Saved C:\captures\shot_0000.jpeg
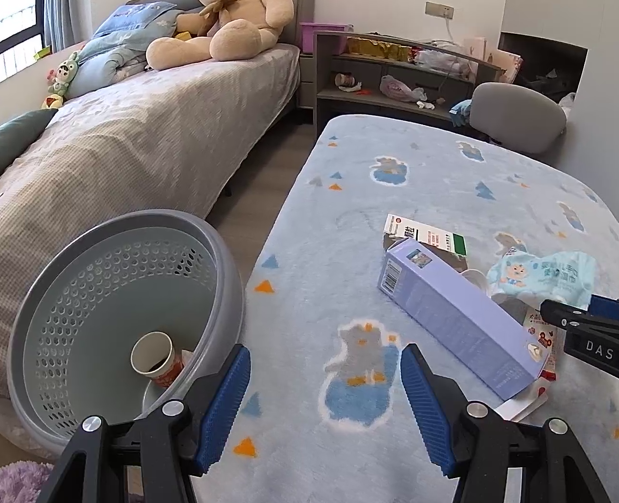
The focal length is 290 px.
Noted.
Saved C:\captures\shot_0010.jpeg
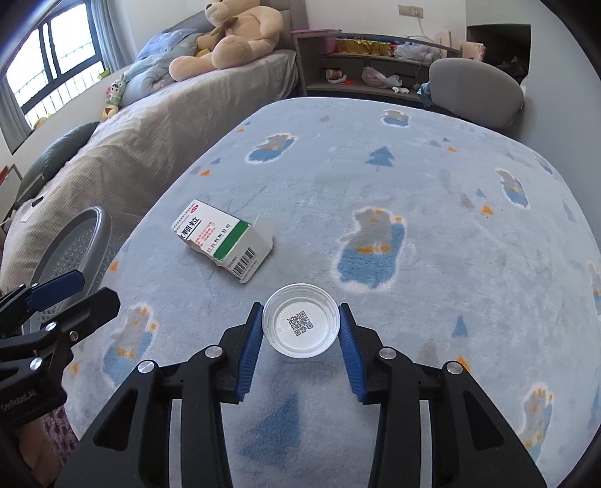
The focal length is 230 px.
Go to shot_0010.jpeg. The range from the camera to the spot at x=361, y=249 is 179 mm.
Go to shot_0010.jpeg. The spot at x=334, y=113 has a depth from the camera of 354 mm.
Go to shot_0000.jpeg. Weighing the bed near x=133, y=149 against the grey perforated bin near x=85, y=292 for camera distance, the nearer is the grey perforated bin.
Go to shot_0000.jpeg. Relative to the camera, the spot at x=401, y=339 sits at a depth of 212 mm.
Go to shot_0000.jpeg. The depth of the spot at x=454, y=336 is 194 mm.
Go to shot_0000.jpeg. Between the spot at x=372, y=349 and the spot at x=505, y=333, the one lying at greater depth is the spot at x=372, y=349.
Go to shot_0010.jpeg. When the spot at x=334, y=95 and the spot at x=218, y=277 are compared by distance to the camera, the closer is the spot at x=218, y=277.
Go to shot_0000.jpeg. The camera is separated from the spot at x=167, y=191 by 665 mm.
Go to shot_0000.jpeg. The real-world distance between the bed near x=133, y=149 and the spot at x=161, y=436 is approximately 632 mm.
